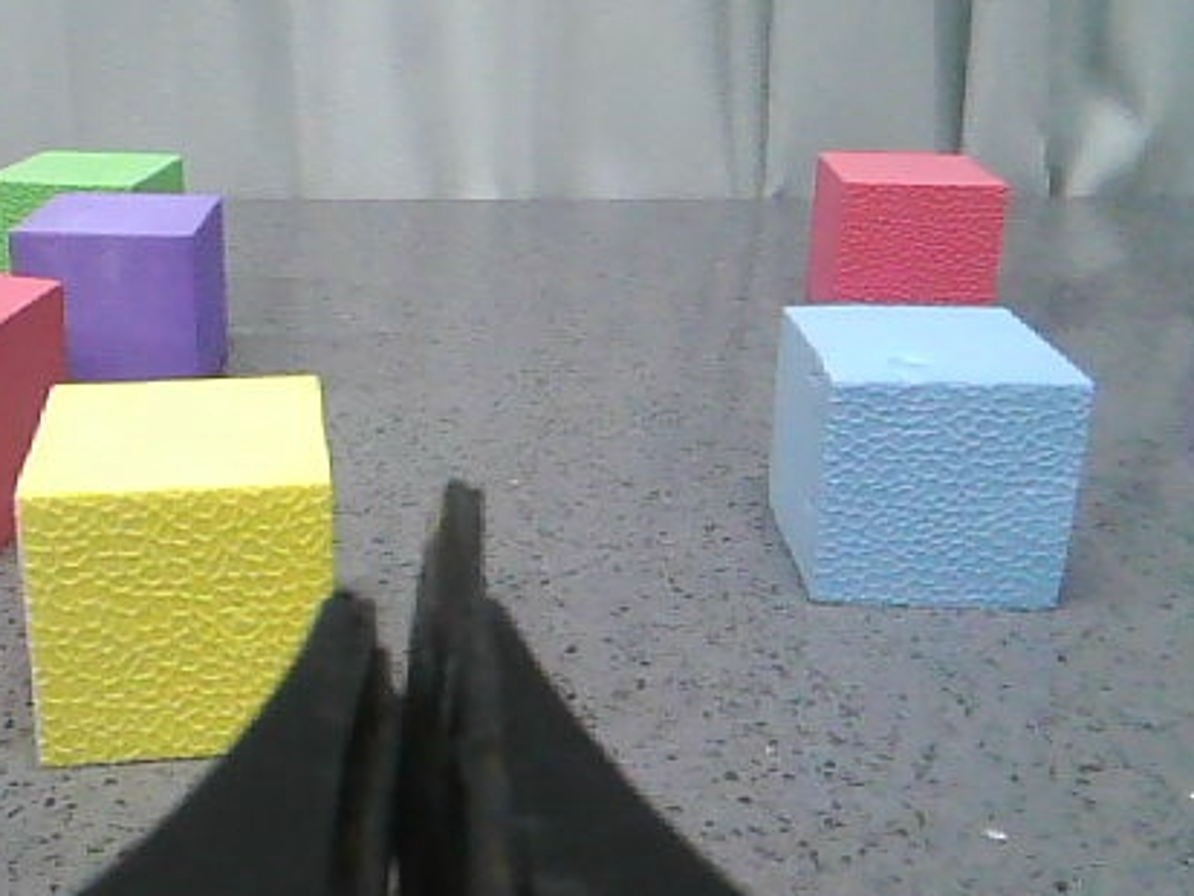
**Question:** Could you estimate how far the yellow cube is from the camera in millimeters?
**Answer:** 269mm

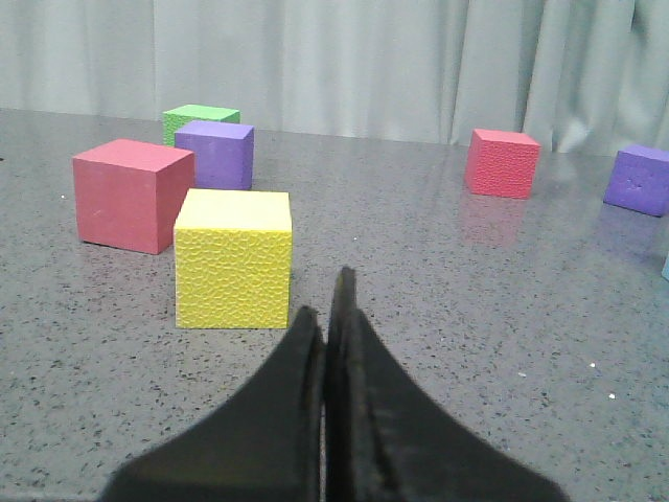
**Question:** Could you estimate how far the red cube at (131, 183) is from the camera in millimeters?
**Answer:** 341mm

